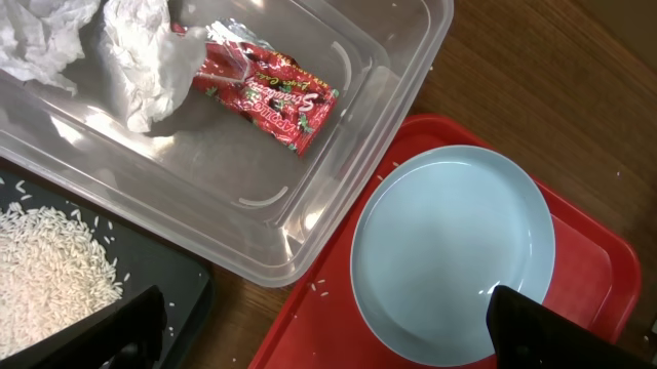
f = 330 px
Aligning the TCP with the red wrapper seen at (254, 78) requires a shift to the left.
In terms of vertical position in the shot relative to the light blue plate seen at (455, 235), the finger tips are further down.
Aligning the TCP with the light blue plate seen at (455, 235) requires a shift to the right.
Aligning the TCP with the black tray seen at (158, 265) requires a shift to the left.
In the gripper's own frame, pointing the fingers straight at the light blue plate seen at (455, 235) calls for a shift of 11.1 centimetres to the right and 9.6 centimetres down.
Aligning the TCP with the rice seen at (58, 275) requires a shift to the left.
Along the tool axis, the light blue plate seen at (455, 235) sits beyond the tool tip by 17.4 centimetres.
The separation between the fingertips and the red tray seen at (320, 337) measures 20.4 centimetres.
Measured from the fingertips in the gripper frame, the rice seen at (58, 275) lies 19.6 centimetres to the left, 9.1 centimetres down and 11.4 centimetres forward.
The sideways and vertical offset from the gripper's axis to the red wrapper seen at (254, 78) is 5.3 centimetres to the left and 3.7 centimetres up.
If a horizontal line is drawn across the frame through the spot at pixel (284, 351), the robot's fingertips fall above it.
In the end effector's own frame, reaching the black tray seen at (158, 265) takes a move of 12.9 centimetres to the left, 9.3 centimetres down and 12.8 centimetres forward.
